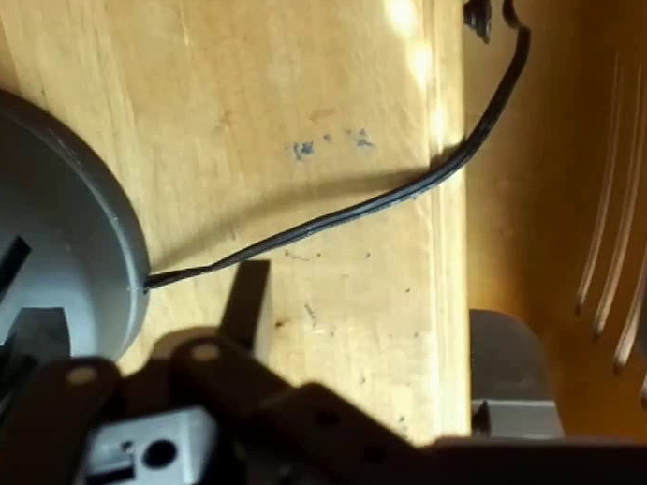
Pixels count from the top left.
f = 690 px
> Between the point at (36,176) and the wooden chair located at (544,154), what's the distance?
The straight-line distance between the point at (36,176) and the wooden chair located at (544,154) is 44.9 cm.
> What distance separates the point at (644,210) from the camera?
In this image, the depth of the point at (644,210) is roughly 45.7 cm.
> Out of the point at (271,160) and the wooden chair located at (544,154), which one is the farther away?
Between the point at (271,160) and the wooden chair located at (544,154), the more distant from the lens is the wooden chair located at (544,154).
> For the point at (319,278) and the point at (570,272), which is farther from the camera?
Comparing how far the point at (319,278) and the point at (570,272) are from the camera, the farther is the point at (570,272).
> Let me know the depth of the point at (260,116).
The camera is separated from the point at (260,116) by 28.9 cm.
